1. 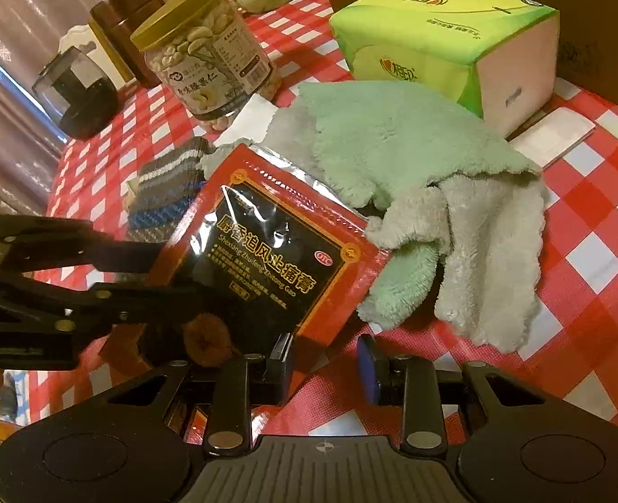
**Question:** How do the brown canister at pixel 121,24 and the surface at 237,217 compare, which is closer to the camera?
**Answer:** Closer: the surface at 237,217

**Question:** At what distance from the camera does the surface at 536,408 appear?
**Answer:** I'd estimate 0.056m.

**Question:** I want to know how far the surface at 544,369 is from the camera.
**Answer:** It's about 0.122m away.

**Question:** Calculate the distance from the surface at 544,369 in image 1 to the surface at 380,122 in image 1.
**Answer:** It comes to 0.151m.

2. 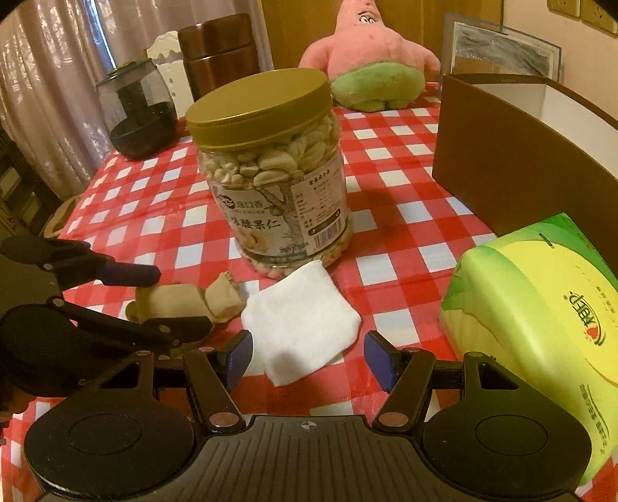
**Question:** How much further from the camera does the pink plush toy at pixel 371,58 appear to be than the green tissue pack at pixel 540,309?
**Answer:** 0.225m more distance.

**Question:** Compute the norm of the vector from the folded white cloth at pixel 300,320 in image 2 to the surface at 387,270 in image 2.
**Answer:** I get 0.079m.

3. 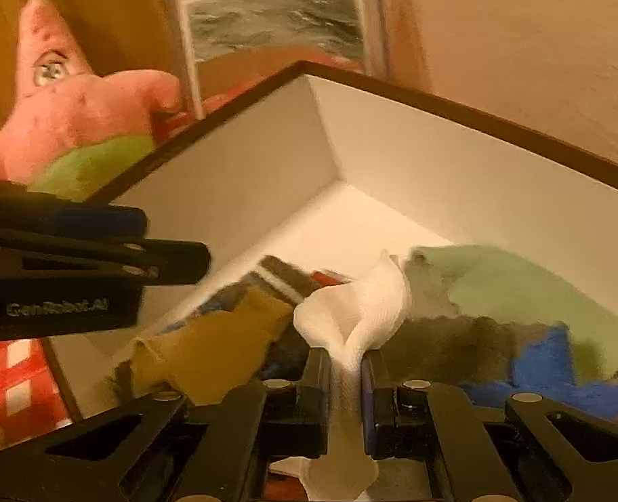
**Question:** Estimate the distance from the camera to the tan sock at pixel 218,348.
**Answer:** Roughly 0.280m from the viewpoint.

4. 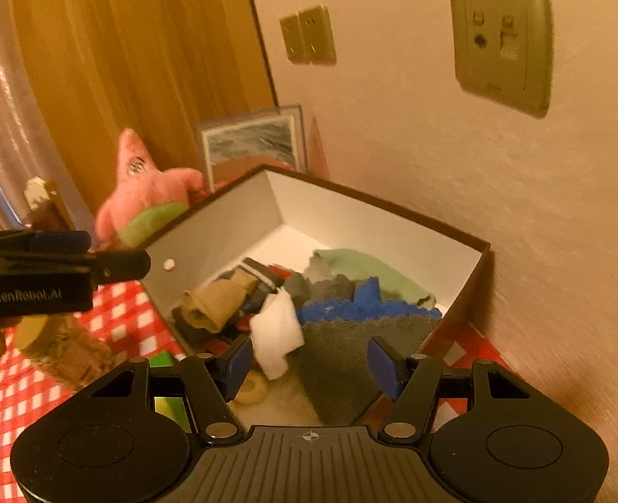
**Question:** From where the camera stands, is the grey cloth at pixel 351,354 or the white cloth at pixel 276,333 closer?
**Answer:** That would be the grey cloth.

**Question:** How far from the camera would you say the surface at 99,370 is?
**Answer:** It's 0.321m away.

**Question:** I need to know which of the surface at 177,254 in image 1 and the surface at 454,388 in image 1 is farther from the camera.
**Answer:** Looks like the surface at 177,254 in image 1.

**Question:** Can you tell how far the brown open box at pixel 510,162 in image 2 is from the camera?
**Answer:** The brown open box at pixel 510,162 in image 2 sits about 0.173m away.

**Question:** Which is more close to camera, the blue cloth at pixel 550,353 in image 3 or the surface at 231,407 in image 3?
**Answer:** The surface at 231,407 in image 3 is the nearer one.

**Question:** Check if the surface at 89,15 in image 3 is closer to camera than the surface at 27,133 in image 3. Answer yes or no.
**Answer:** no

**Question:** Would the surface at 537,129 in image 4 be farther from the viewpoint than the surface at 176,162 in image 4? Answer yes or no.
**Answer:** no

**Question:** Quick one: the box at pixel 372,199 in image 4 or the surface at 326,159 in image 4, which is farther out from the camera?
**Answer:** The more distant is the surface at 326,159 in image 4.

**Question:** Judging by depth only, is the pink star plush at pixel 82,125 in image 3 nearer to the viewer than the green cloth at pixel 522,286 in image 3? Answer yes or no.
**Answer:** no

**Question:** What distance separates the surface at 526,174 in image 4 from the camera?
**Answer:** Around 0.181m.

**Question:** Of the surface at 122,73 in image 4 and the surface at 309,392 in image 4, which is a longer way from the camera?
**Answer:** The surface at 122,73 in image 4 is farther.

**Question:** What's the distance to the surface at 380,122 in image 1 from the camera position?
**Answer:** Looks like 0.170m.

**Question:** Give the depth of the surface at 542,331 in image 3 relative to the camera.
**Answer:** Approximately 0.211m.

